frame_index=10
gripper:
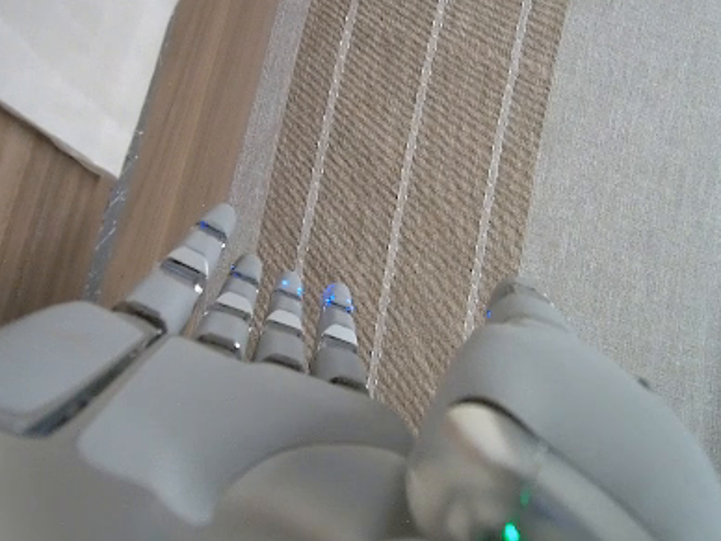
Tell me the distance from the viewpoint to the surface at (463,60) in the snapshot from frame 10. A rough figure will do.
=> Around 53 centimeters
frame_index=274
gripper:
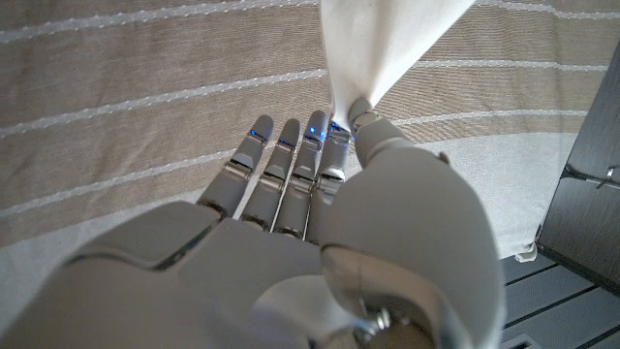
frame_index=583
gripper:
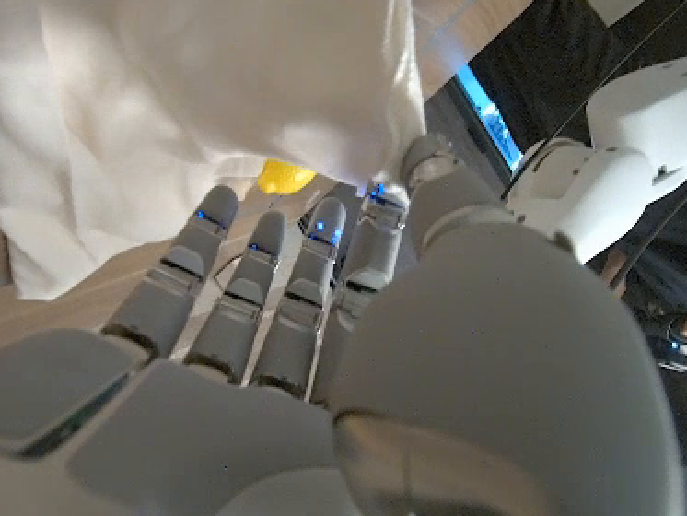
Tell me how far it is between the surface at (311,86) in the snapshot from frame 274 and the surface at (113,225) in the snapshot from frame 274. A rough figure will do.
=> Around 45 centimeters
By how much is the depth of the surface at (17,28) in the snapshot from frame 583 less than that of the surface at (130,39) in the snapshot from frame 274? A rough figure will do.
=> 14 centimeters
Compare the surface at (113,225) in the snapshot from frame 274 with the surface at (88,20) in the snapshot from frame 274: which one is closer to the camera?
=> The surface at (88,20) in the snapshot from frame 274
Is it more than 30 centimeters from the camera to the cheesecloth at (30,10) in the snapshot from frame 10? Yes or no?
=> No
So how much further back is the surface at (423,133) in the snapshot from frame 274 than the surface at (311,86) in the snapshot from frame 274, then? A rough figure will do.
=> Around 10 centimeters
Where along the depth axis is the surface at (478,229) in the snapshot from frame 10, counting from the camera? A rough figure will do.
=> Around 52 centimeters
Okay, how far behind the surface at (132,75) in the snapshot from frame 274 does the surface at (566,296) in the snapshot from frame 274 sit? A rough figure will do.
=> Around 92 centimeters
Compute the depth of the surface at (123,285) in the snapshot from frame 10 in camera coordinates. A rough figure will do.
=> Around 25 centimeters
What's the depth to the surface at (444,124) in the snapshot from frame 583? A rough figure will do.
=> Around 200 centimeters
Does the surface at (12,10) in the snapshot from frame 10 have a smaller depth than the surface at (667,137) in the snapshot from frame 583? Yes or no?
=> Yes
